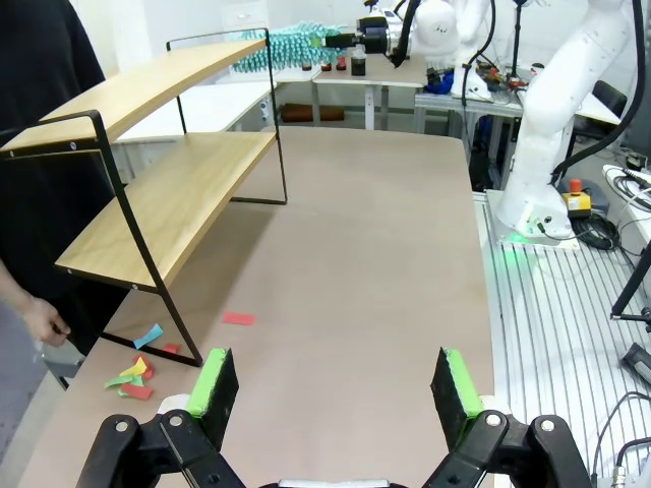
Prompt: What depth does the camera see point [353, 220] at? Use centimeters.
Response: 71.6

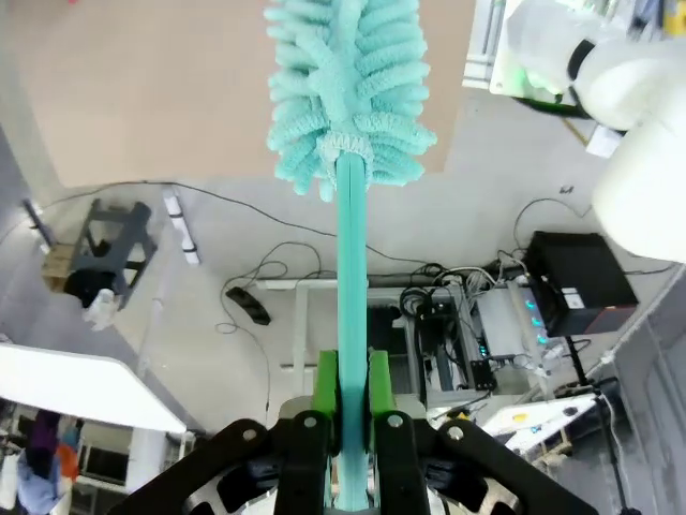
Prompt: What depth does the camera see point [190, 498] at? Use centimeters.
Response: 7.3

